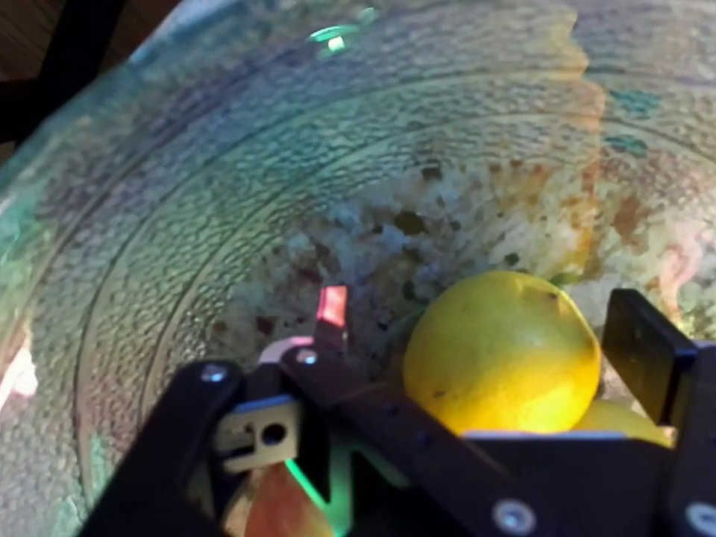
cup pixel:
no cup in this image
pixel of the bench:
not in frame
reddish fruit position in the image:
(291,504)
yellow lemon position in the image:
(503,351)
